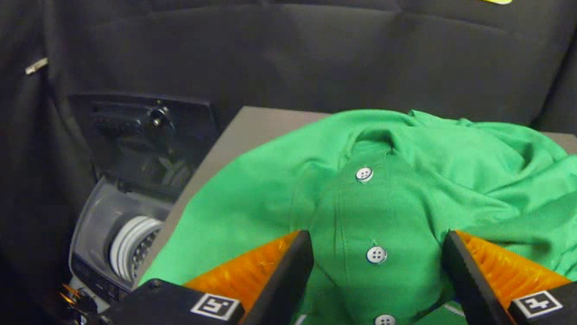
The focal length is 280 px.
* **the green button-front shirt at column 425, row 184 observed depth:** 14.6cm.
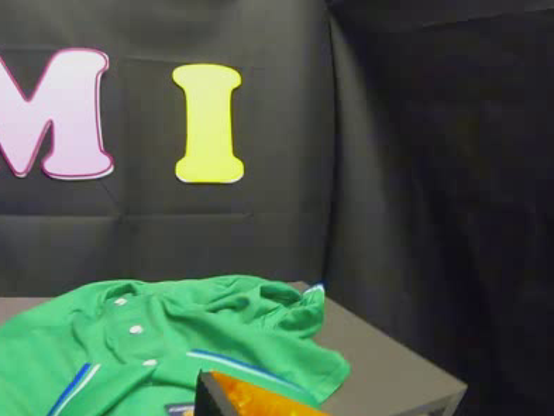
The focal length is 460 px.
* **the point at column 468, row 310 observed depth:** 82.2cm.
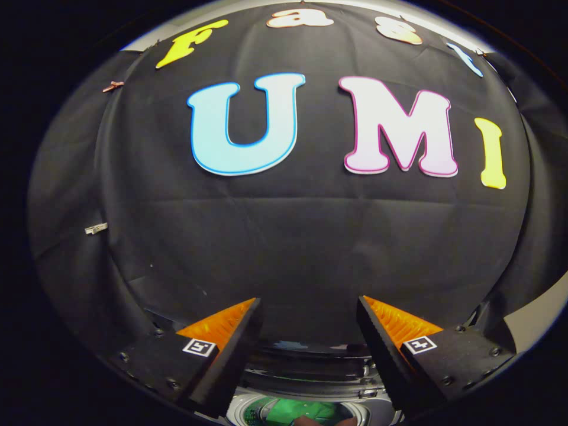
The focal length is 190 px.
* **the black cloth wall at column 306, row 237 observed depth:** 47.5cm.
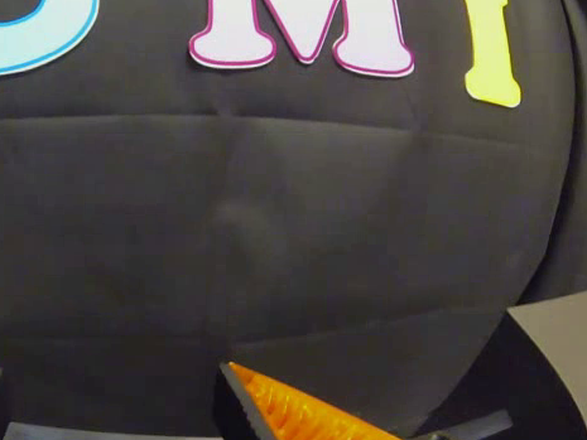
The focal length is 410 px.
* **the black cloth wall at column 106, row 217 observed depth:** 49.6cm.
